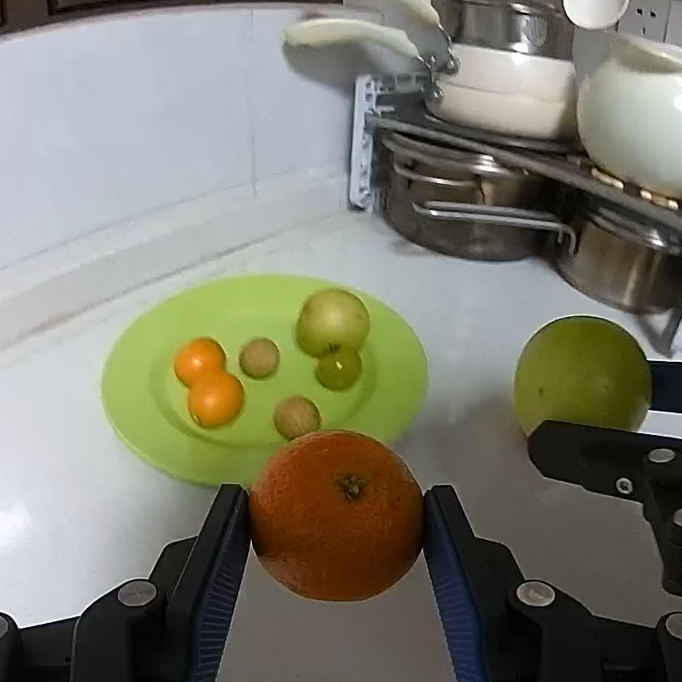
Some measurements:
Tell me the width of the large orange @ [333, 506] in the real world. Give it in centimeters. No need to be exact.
Around 4 cm.

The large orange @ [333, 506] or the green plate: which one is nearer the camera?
The large orange.

